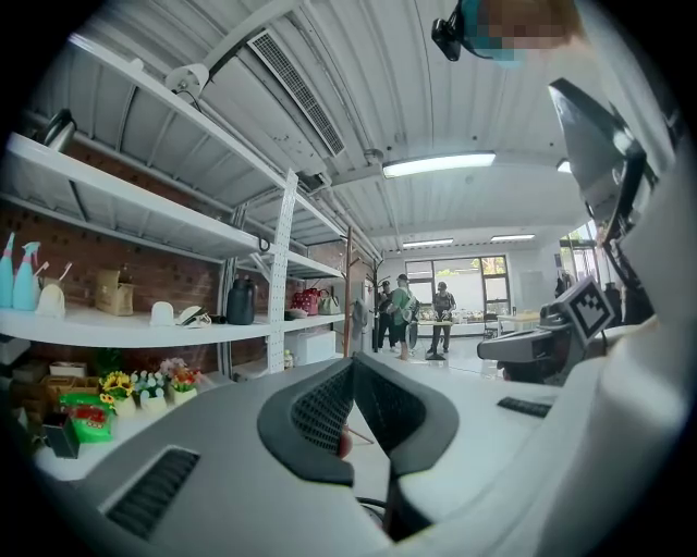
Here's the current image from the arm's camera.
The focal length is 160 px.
Guess how far the surface at column 471, row 361 is from the lens.

2.48 m

Measure the straight-line distance from the surface at column 219, row 160 to the surface at column 471, row 361.

4.11 m

I'd like to know the distance between the surface at column 428, row 357 and the surface at column 310, row 214.

3.26 m

